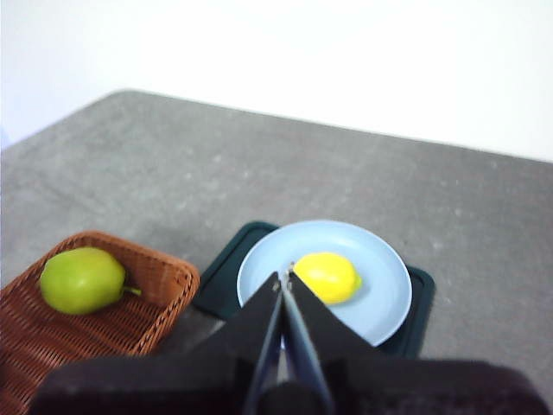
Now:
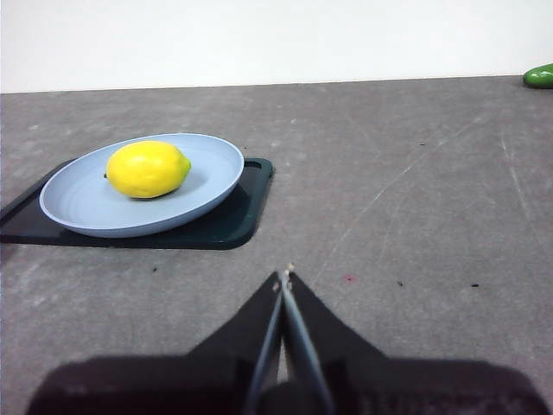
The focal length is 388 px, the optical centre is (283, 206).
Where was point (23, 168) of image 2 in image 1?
[212, 215]
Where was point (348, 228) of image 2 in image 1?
hidden
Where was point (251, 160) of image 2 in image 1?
[414, 272]
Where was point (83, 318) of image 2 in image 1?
out of view
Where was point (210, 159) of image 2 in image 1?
[375, 263]
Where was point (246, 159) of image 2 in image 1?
[409, 269]
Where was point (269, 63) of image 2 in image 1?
[440, 123]
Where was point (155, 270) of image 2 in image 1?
hidden
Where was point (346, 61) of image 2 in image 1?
[530, 139]
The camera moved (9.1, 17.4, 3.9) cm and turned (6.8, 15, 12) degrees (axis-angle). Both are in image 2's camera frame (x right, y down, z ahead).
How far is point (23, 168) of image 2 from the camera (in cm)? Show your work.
Same point in image 1: (212, 215)
Lens distortion: small
With the camera's turn undone = (212, 215) rotated by (-6.8, -15, -12) degrees = (107, 292)
Shift in y = 292 - 168 = 124 px
Pixels from centre = 292 - 206 = 86 px
Depth = (focal length × move down - pixels from centre × move ahead) / shift = (388 × 17.4 - 86 × 3.9) / 124 = (6751.2 - 335.4) / 124 = 6415.8 / 124 = 51.7 cm
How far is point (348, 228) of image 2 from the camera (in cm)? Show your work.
Same point in image 1: hidden, so can't triangulate
Depth ≈ 35.6 cm
